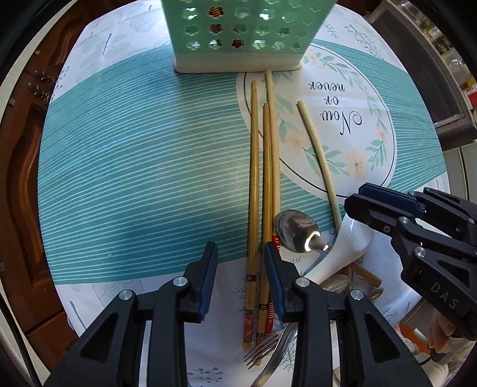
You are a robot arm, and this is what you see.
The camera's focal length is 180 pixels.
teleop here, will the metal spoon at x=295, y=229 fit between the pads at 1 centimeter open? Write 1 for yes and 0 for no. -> 0
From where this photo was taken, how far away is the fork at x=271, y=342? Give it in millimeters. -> 124 millimeters.
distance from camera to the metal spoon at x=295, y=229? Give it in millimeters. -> 124 millimeters.
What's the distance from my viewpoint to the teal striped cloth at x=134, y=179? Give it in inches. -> 5.0 inches.
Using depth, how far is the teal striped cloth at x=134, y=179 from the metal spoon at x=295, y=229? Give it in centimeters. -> 12.7 centimeters.
